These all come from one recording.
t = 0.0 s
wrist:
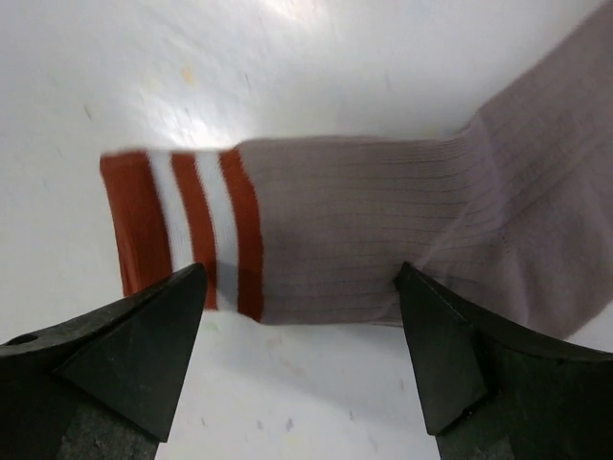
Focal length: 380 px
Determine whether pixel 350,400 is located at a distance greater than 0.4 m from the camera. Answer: no
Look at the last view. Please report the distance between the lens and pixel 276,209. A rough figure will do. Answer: 0.14 m
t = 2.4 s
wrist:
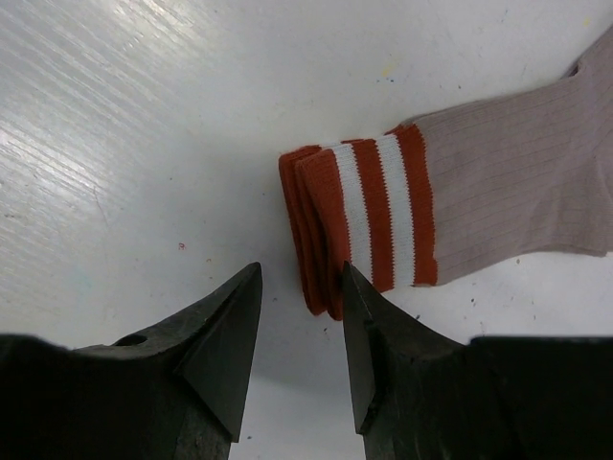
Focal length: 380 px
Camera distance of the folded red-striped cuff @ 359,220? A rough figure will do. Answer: 0.16 m
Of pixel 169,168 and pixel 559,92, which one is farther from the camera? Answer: pixel 559,92
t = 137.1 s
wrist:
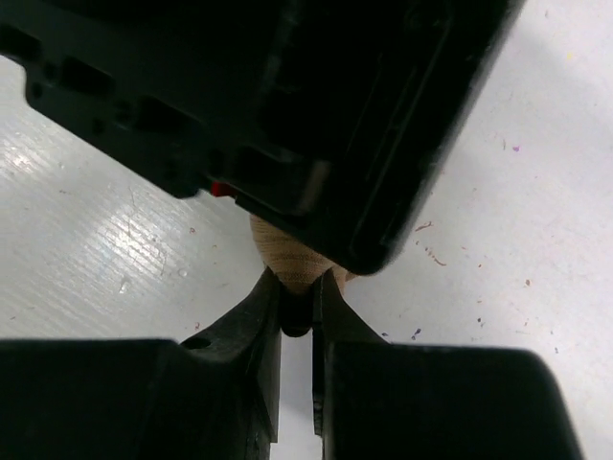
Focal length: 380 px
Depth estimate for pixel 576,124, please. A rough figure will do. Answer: 0.19 m
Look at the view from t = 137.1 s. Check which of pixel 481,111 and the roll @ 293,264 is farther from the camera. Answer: pixel 481,111
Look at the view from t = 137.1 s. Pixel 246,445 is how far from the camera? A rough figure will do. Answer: 0.06 m
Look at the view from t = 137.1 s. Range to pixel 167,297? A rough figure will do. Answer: 0.17 m
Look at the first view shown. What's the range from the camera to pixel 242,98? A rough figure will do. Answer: 0.14 m
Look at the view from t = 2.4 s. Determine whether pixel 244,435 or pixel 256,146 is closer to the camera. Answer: pixel 256,146
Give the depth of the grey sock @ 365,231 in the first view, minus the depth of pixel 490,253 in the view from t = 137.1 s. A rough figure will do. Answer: -0.04 m
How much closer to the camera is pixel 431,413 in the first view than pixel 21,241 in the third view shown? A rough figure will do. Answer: 0.05 m
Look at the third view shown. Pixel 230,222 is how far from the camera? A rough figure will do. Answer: 0.17 m
